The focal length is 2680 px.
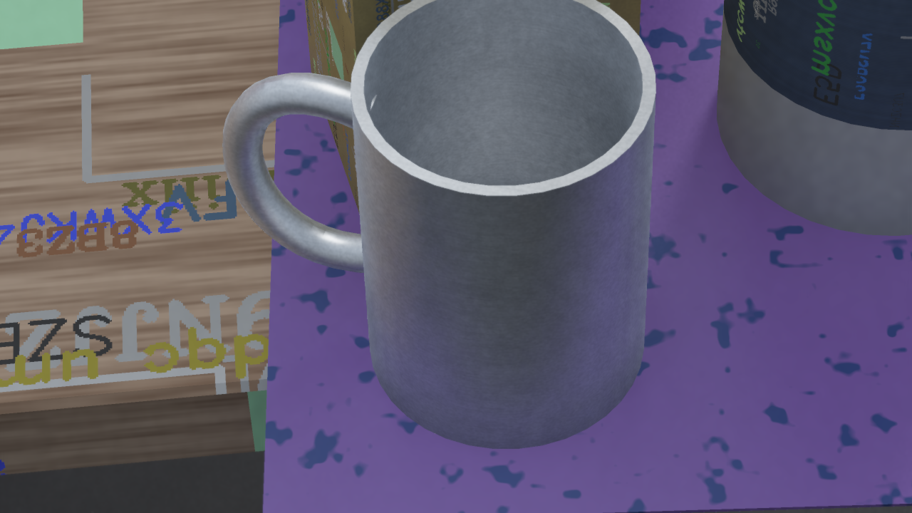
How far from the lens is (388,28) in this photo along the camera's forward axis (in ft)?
2.051

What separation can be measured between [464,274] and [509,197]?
0.029 m

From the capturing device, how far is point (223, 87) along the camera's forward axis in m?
0.745

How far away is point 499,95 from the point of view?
0.661 meters

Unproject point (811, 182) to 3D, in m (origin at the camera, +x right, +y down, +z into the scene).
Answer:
(0.092, -0.019, 0.696)

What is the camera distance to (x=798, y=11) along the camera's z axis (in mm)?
657

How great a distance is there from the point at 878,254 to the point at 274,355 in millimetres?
159

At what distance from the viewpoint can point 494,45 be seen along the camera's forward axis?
648 millimetres

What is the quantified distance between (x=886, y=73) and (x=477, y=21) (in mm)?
102

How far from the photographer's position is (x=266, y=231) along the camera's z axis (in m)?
0.670

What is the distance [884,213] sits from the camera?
2.283 feet

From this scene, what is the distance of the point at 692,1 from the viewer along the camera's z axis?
762 mm

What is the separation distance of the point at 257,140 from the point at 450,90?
1.93 inches

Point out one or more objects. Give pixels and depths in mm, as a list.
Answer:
- mug [477, 263]: 608 mm

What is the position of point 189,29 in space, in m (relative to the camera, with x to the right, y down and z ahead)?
(-0.076, -0.064, 0.761)

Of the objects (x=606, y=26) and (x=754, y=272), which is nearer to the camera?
(x=606, y=26)

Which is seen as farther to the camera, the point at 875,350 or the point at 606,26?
the point at 875,350
